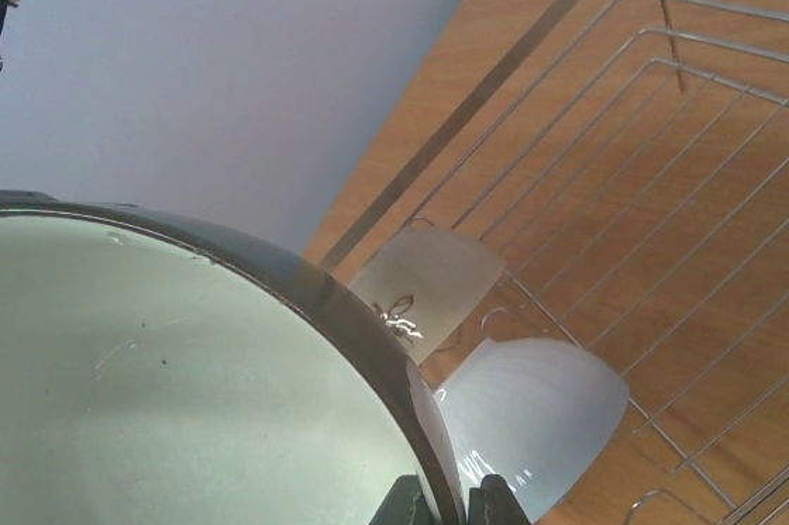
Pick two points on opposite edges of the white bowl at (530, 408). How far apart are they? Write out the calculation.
Physical span ~ 7.3 cm
Edge pixels: (461, 364), (586, 467)
Span in the image = sqrt((586 - 461)**2 + (467 - 364)**2) = 162 px
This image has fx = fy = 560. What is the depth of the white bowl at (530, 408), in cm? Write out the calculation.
Distance from the camera = focal length * physical span / span in the image = 560 * 7.3 / 162 = 25.2 cm
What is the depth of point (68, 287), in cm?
10.7
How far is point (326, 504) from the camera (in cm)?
12.8
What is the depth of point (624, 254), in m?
0.382
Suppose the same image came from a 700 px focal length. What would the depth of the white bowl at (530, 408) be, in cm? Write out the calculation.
Distance from the camera = focal length * physical span / span in the image = 700 * 7.3 / 162 = 31.5 cm
